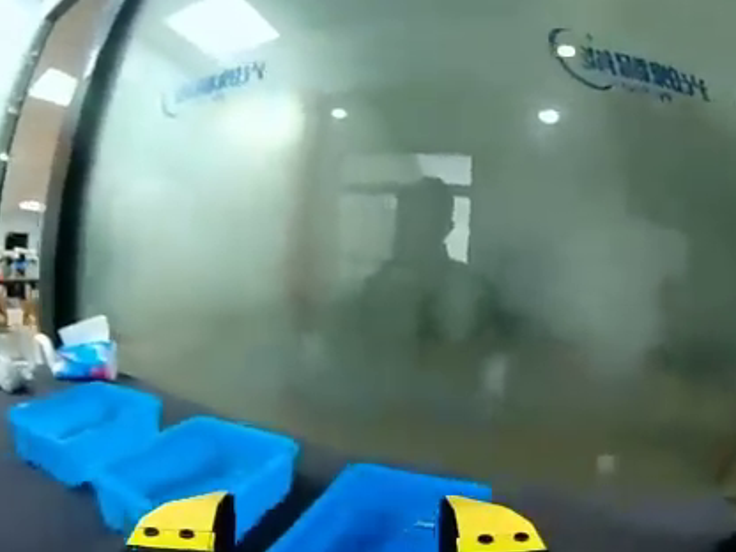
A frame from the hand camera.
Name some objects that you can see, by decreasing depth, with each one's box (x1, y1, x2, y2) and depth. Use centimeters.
blue tissue pack: [53, 340, 117, 380]; 53.8 cm
blue plastic bin: [9, 382, 161, 487]; 35.4 cm
blue plastic bin: [94, 416, 299, 541]; 34.5 cm

